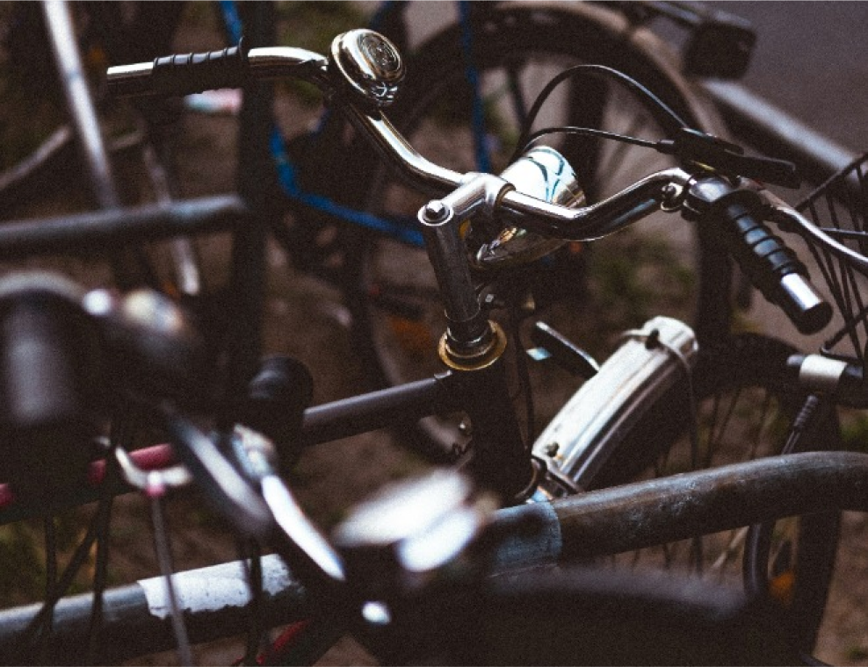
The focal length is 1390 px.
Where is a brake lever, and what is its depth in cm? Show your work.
Pixel: (729, 159)
Edge pixels: (659, 141), (799, 180)
Span in pixels = √((799 − 659)² + (180 − 141)²) = 145 px
Actual span ≈ 10.6 cm
Depth = focal length × actual span ÷ span in pixels = 1390 × 10.6 ÷ 145 = 101.6 cm
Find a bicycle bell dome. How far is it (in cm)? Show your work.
Pixel: (368, 65)
Edge pixels: (341, 34), (394, 99)
Span in pixels = √((394 − 341)² + (99 − 34)²) = 84 px
Actual span ≈ 6.7 cm
Depth = focal length × actual span ÷ span in pixels = 1390 × 6.7 ÷ 84 = 110.9 cm
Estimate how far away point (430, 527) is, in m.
0.909
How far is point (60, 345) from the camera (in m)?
0.849
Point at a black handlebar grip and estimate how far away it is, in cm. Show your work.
Pixel: (768, 259)
Edge pixels: (720, 197), (820, 327)
Span in pixels = √((820 − 720)² + (327 − 197)²) = 164 px
Actual span ≈ 11.2 cm
Depth = focal length × actual span ÷ span in pixels = 1390 × 11.2 ÷ 164 = 94.9 cm
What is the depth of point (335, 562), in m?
0.913
